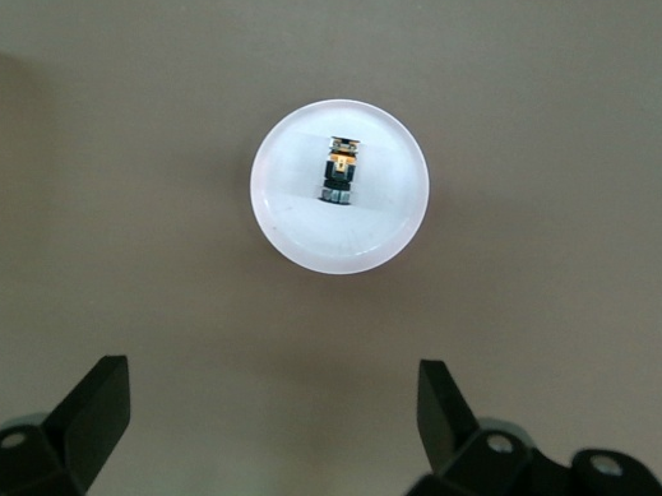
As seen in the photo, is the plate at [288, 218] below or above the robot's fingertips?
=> Above.
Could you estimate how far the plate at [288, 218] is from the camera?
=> 538 millimeters.
